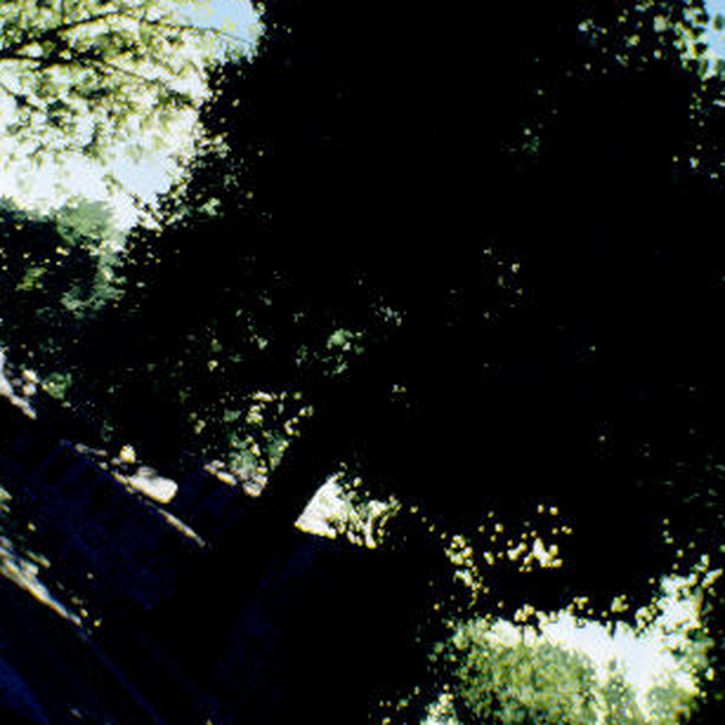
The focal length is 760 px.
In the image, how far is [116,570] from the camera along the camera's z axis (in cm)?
4011

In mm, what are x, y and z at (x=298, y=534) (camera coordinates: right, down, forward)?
(-3361, 8580, 39573)

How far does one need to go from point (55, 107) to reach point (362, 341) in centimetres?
1625

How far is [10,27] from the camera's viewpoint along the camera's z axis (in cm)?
2801

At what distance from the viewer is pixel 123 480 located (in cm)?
4192

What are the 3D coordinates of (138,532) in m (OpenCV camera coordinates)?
(-13.16, 9.66, 44.66)

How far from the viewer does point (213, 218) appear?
34088 millimetres

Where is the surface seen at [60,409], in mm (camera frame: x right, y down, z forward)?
(-24535, 3557, 60692)

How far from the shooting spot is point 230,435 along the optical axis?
7660 cm

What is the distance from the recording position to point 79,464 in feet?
167

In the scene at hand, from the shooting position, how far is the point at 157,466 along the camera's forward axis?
258 feet

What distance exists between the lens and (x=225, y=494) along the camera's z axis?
4348 cm

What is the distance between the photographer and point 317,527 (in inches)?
1575
